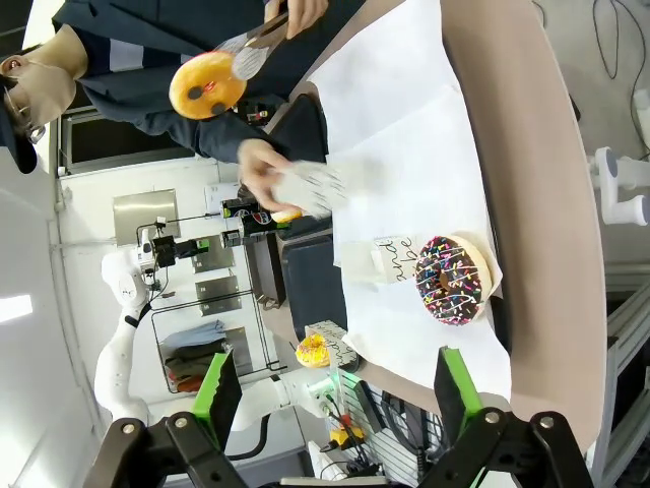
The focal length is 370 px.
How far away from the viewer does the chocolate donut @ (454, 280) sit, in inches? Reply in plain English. In this image, the depth of the chocolate donut @ (454, 280) is roughly 13.5 in.
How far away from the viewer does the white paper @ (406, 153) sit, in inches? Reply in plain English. In this image, the depth of the white paper @ (406, 153) is roughly 16.2 in.
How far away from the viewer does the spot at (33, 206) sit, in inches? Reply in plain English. In this image, the depth of the spot at (33, 206) is roughly 118.4 in.
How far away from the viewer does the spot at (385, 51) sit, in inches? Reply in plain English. In this image, the depth of the spot at (385, 51) is roughly 15.6 in.
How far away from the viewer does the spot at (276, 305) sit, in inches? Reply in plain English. In this image, the depth of the spot at (276, 305) is roughly 41.0 in.
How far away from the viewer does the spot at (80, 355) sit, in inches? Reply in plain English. In this image, the depth of the spot at (80, 355) is roughly 143.7 in.
